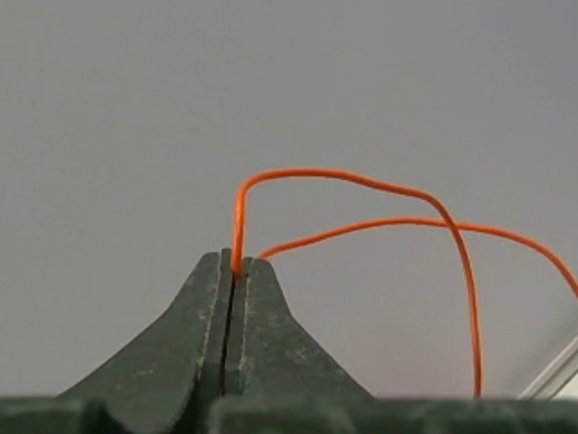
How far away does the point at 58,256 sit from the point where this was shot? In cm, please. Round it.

58 centimetres

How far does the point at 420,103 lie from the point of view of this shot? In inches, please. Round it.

28 inches

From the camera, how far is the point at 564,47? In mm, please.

778 millimetres

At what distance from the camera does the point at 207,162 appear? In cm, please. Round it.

62 centimetres

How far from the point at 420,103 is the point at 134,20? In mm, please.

302 millimetres

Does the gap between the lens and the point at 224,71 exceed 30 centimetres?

Yes

